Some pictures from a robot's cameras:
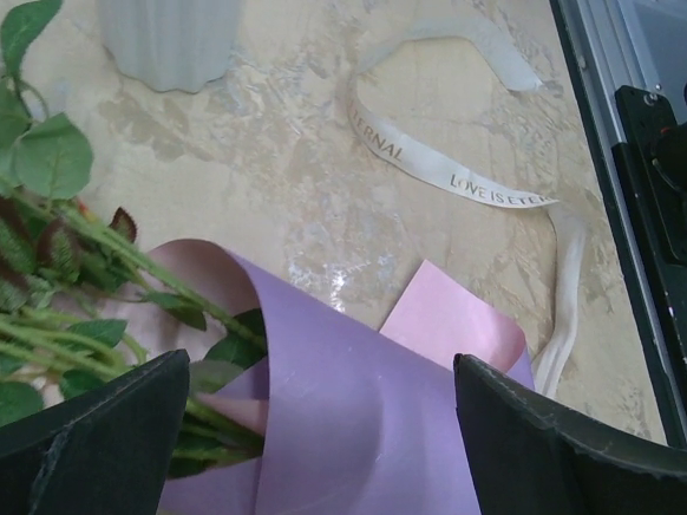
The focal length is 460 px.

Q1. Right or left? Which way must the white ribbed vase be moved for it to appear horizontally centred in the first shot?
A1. right

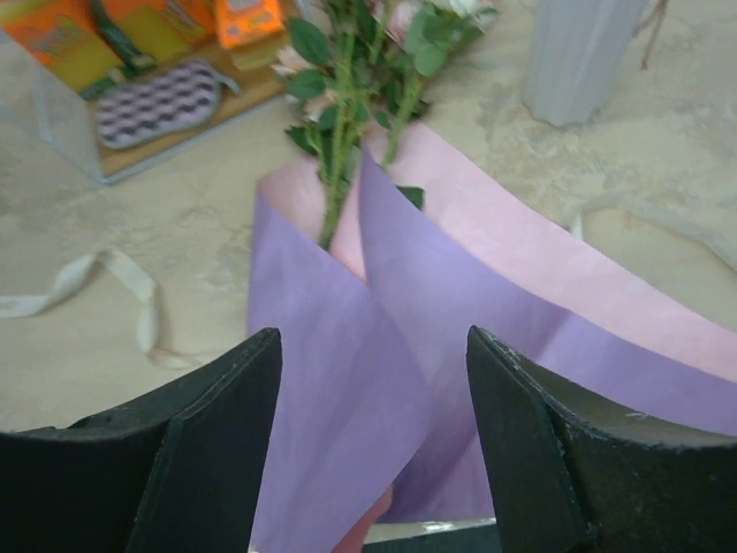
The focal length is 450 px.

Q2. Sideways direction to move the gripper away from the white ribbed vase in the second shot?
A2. left

